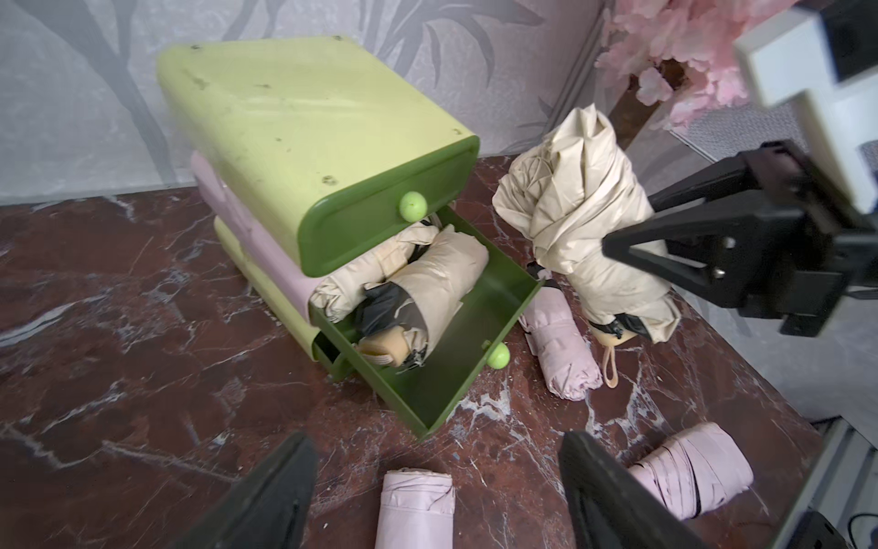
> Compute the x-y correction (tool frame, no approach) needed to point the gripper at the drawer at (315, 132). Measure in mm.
left by 88 / up by 72
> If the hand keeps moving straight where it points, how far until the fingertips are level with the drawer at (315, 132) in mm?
180
